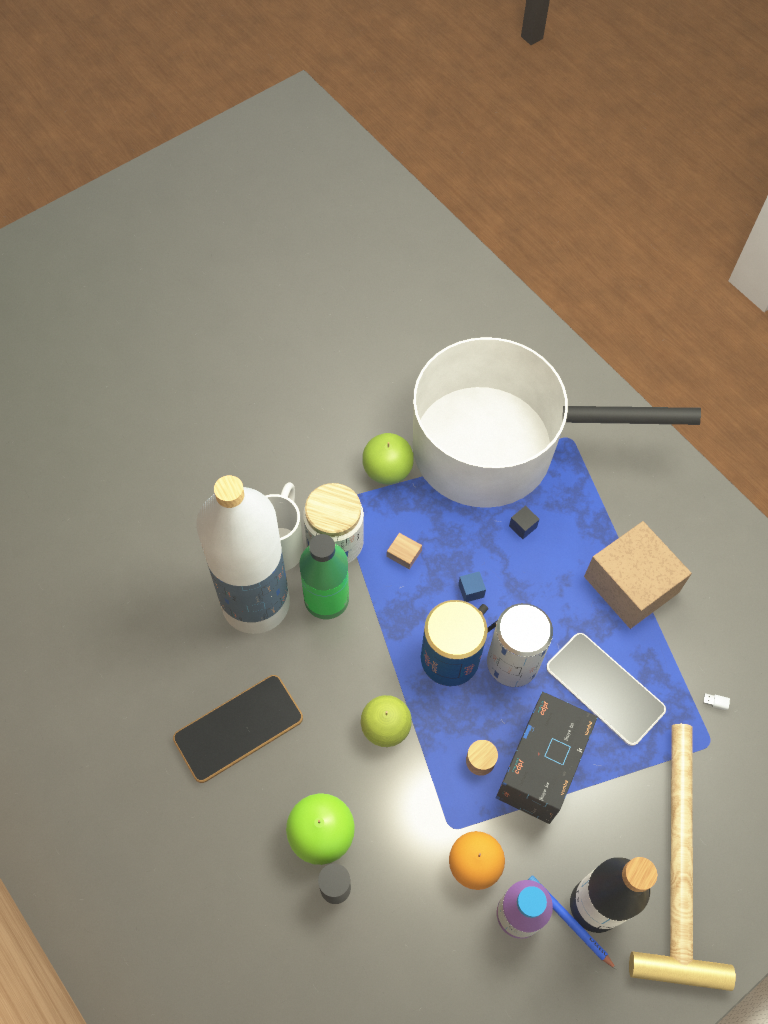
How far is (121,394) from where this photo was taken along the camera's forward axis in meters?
1.549

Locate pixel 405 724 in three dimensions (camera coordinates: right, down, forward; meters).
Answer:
(0.025, 0.251, 1.291)

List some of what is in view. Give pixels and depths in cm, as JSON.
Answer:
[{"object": "pot", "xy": [501, 420], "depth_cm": 153.2}, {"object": "cylinder", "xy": [481, 757], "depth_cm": 129.0}]

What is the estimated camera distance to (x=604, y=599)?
1414 millimetres

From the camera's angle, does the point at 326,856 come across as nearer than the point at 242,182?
Yes

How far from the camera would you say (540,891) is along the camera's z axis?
1.149 metres

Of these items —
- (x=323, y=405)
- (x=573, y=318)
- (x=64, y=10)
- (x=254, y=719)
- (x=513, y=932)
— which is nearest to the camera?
(x=513, y=932)

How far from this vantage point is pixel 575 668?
1.364 meters

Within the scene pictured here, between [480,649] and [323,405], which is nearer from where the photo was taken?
[480,649]

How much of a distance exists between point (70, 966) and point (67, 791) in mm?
194

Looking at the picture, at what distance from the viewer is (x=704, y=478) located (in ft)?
4.924

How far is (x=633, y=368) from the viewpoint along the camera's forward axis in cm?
235.7

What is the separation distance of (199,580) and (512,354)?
1.691 feet

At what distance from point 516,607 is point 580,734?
0.162 metres

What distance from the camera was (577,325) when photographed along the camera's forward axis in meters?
2.407

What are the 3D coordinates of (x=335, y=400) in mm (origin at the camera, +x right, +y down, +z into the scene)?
(-69, -158, 1549)

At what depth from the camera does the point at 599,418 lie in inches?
55.23

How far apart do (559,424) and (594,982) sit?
0.681m
